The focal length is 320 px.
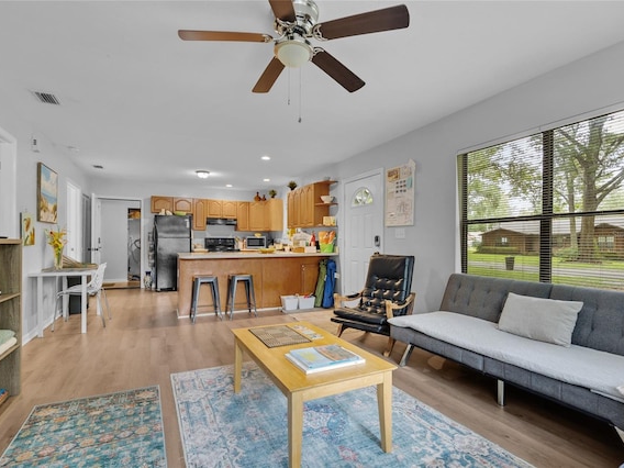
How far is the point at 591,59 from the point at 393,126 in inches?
73.8

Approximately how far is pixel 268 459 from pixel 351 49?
266 centimetres

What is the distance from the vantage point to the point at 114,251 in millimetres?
7971

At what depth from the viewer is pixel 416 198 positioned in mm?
4148

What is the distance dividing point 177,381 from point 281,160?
4006 mm

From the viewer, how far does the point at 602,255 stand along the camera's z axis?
2.54 metres

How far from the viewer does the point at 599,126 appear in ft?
8.31

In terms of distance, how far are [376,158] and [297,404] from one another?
4.01m

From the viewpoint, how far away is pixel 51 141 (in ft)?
14.2

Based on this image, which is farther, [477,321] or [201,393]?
[477,321]

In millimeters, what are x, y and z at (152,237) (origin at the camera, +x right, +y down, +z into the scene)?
(-3744, 90, 7420)

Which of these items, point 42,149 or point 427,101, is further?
point 42,149

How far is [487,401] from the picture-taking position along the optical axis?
237 centimetres

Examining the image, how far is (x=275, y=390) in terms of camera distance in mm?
2405

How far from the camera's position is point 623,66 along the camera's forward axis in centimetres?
238

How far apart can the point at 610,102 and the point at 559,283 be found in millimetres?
1417

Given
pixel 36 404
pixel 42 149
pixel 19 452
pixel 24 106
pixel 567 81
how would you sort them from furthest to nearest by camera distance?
pixel 42 149 → pixel 24 106 → pixel 567 81 → pixel 36 404 → pixel 19 452

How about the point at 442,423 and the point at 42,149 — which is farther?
the point at 42,149

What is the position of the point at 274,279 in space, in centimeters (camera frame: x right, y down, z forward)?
(-64, 77, 540)

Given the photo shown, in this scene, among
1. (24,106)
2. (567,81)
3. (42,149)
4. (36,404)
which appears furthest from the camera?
(42,149)

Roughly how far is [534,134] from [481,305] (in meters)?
1.59

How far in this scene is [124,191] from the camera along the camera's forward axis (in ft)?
24.2

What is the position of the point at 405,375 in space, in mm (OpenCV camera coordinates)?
(794, 1198, 2775)
